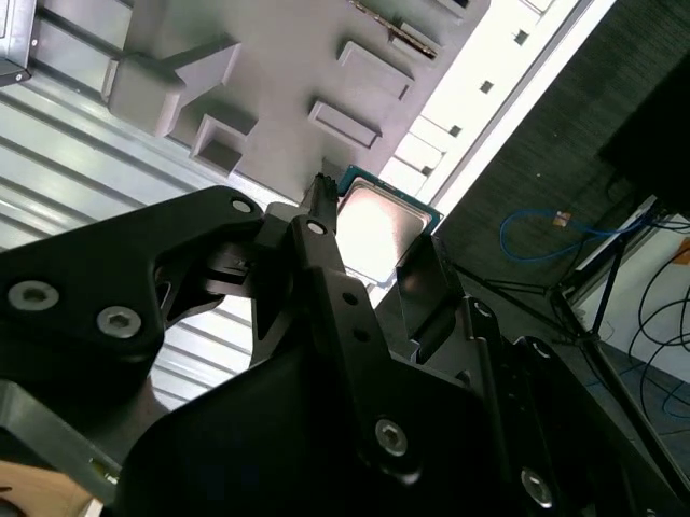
Query: Guess how far the grey moulded tray at pixel (x=271, y=65) is from the lens. I need it in cm. Answer in a sentence.
Result: The grey moulded tray at pixel (x=271, y=65) appears at a camera distance of 31.8 centimetres.
Query: Guess how far the point at (x=519, y=155) is from the lens. I need it in cm. Answer in a sentence.
Result: The point at (x=519, y=155) appears at a camera distance of 122.7 centimetres.
Query: Guess how far the point at (x=587, y=129) is from the lens. I need it in cm. Answer in a sentence.
Result: The point at (x=587, y=129) appears at a camera distance of 117.7 centimetres.
Query: Guess how far the cpu at pixel (x=380, y=221) is from the lens. I need it in cm. Answer in a sentence.
Result: The cpu at pixel (x=380, y=221) appears at a camera distance of 14.8 centimetres.
Query: Guess how far the point at (x=82, y=449) is from the lens. I need it in cm. Answer in a sentence.
Result: The point at (x=82, y=449) appears at a camera distance of 6.0 centimetres.
Query: Guess how far the point at (x=256, y=262) is from the lens. I need it in cm. Answer in a sentence.
Result: The point at (x=256, y=262) appears at a camera distance of 10.9 centimetres.
